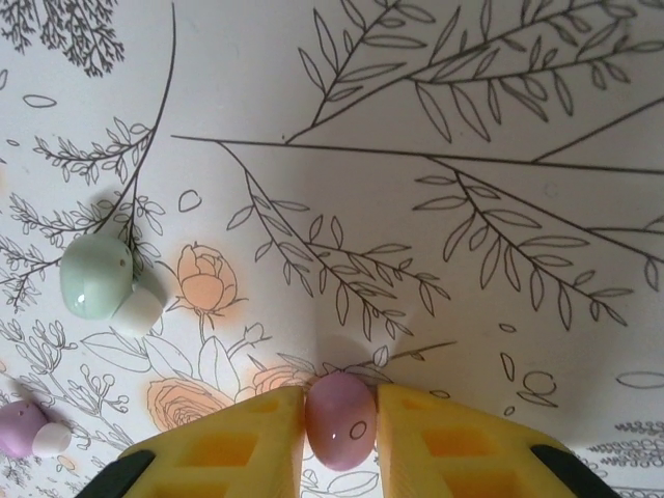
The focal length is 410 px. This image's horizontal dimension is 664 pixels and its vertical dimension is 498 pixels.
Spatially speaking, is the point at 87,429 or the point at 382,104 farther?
the point at 87,429

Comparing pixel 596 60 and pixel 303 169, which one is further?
pixel 303 169

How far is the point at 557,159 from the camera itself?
59 millimetres

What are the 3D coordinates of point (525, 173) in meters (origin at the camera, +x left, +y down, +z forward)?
(-0.029, -0.011, 0.061)

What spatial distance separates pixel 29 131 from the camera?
0.091 metres

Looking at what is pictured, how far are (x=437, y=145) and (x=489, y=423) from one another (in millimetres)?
48

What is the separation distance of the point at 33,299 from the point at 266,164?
98 mm

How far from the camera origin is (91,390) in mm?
136

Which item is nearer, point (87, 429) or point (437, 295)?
point (437, 295)

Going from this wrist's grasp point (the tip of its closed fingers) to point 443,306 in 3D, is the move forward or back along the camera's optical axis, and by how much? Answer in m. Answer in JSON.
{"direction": "back", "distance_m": 0.017}

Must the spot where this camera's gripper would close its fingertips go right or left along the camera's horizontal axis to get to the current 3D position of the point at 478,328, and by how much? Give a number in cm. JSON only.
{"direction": "right", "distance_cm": 2.6}

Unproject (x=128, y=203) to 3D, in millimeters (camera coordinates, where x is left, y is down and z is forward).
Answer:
(47, -10, 91)

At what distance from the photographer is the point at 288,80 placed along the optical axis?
0.218 feet

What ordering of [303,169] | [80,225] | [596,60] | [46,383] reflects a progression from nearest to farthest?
[596,60] < [303,169] < [80,225] < [46,383]

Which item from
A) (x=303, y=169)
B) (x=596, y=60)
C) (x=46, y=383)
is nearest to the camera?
(x=596, y=60)

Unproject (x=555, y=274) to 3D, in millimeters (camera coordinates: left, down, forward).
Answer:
(-36, 4, 67)

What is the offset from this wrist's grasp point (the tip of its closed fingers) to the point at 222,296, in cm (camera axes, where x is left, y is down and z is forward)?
(2.7, -2.5, 0.1)

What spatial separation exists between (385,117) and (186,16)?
0.038 meters

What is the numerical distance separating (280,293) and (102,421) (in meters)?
0.106

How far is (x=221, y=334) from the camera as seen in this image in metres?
0.101

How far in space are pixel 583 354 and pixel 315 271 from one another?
51 millimetres

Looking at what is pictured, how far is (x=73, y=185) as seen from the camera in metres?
0.094

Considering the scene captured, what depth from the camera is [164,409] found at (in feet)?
0.415

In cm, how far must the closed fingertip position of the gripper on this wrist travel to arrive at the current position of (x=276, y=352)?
1.9

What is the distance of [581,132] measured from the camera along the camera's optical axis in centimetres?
5.6

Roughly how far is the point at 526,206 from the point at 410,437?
0.137 feet

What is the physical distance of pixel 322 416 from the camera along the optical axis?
86mm
